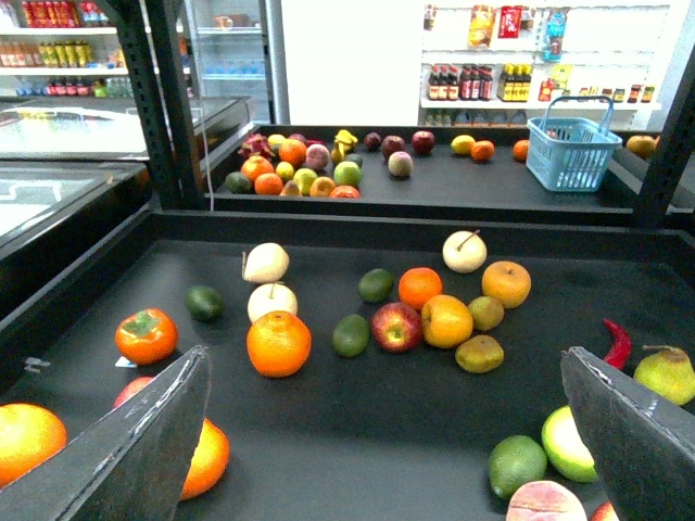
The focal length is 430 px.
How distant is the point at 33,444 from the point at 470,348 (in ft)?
1.946

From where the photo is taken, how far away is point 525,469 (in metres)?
0.493

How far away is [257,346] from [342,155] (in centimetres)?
127.0

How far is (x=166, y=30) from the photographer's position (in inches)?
36.19

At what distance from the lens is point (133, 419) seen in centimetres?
7.5

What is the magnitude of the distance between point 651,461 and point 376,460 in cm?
52.3

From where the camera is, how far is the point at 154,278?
36.56 inches

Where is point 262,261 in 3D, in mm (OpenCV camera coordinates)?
(-175, -10, 887)

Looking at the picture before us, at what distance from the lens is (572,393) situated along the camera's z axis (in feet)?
0.334

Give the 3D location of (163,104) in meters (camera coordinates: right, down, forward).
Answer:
(-0.432, -0.378, 1.006)

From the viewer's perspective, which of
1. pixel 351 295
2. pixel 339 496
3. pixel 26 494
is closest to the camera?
pixel 26 494

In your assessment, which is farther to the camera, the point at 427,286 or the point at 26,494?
the point at 427,286

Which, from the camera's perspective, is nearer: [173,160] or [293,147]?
[173,160]

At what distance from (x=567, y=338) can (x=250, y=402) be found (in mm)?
539

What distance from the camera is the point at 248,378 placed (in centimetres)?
67.8

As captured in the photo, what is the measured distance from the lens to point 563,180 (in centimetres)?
146.3

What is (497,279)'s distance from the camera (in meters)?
0.815

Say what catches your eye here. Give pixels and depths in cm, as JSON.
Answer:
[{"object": "yellowish fruit", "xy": [488, 313], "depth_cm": 75.0}, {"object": "shelf", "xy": [358, 424], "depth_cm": 59.9}, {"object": "red apple", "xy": [399, 327], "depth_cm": 70.3}]
